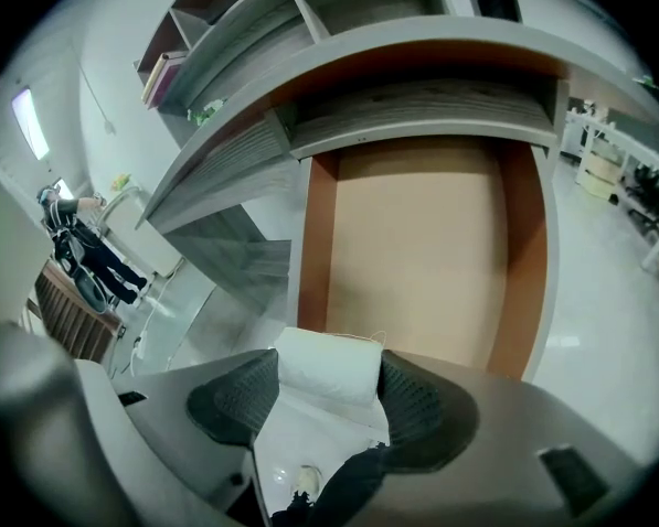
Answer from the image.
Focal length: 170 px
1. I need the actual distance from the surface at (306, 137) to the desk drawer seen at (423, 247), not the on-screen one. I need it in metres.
0.134 meters
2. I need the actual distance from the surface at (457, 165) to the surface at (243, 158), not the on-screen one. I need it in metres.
0.207 meters
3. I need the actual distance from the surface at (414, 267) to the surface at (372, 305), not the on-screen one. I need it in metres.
0.053 meters
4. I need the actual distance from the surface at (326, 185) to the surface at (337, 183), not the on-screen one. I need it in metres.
0.027 meters
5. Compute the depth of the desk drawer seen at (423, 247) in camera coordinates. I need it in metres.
0.132 meters
